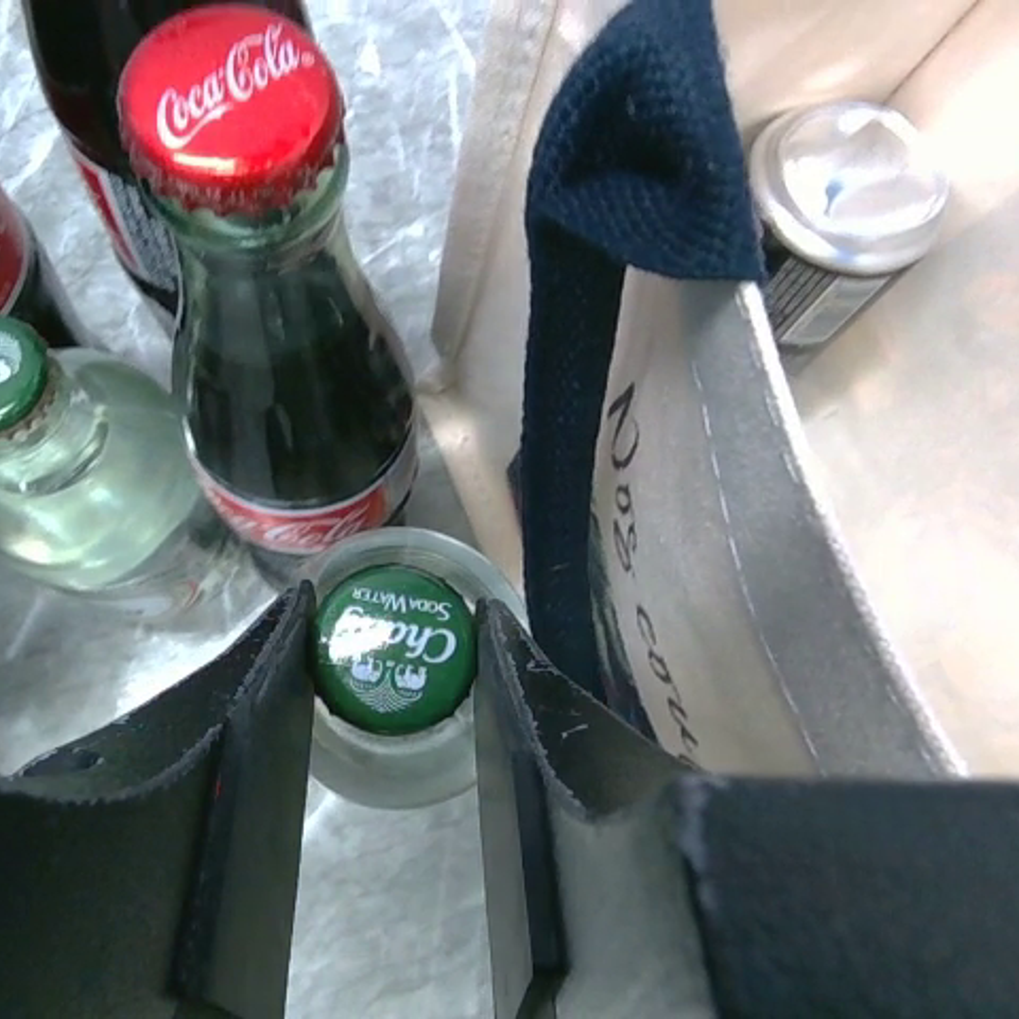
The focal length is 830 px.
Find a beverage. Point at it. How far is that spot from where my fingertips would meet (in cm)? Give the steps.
Where the fingertips would meet: at (401, 613), depth ≈ 14.9 cm
Beverage: at (66, 468), depth ≈ 19.6 cm
Ahead = object depth - fingertip depth = 19.6 - 14.9 = 4.7 cm
Right of the fingertips ≈ -8.1 cm
Down from the fingertips ≈ -2.9 cm
Distance = sqrt(ahead^2 + right^2 + down^2) = sqrt(4.7^2 + (-8.1)^2 + (-2.9)^2) = 9.8 cm
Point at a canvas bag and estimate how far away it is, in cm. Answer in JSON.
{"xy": [784, 637], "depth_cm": 9.1}
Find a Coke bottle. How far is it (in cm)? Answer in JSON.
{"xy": [294, 391], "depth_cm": 15.3}
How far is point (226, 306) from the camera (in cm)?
13.0
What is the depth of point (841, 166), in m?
0.221
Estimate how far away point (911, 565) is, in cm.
30.3
